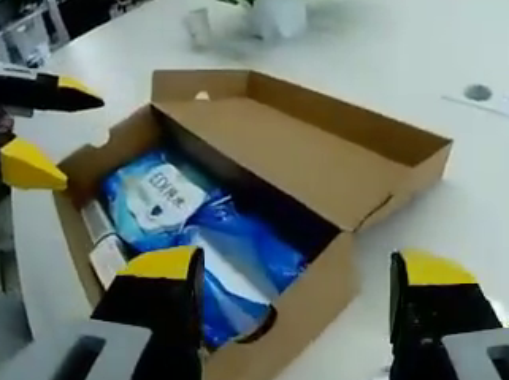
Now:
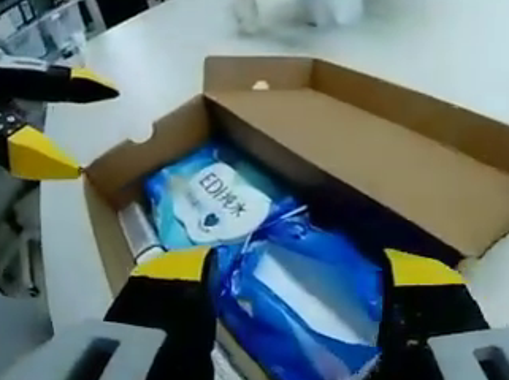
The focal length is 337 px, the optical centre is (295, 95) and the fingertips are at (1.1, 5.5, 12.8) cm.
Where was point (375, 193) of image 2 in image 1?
[280, 184]
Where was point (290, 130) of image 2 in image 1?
[222, 134]
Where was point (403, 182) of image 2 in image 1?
[308, 175]
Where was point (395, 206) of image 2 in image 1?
[295, 193]
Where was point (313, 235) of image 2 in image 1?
[233, 217]
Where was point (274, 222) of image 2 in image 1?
[204, 208]
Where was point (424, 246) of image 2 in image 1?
[314, 224]
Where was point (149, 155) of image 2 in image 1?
[107, 158]
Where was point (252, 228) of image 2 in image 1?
[188, 215]
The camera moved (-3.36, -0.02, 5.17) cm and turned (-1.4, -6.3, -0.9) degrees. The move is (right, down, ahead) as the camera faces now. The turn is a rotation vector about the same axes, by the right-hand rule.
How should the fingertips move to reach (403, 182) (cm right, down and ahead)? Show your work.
Match in image 1: (308, 175)
Lens distortion: too large to triangulate
Depth ≈ 20.8 cm
Right of the camera ≈ 7.1 cm
Down from the camera ≈ 5.8 cm
Offset = (right, down, depth) − fingertips = (7.1, 5.8, 20.8) − (1.1, 5.5, 12.8) = (6.0, 0.3, 8.0) cm
Would closing now pinch that exact spot? no
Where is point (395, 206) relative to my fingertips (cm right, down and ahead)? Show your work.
Match in image 1: (295, 193)
Lens distortion: too large to triangulate
Depth ≈ 17.2 cm
Right of the camera ≈ 5.5 cm
Down from the camera ≈ 6.1 cm
Offset = (right, down, depth) − fingertips = (5.5, 6.1, 17.2) − (1.1, 5.5, 12.8) = (4.4, 0.6, 4.4) cm
Would closing now pinch that exact spot? no
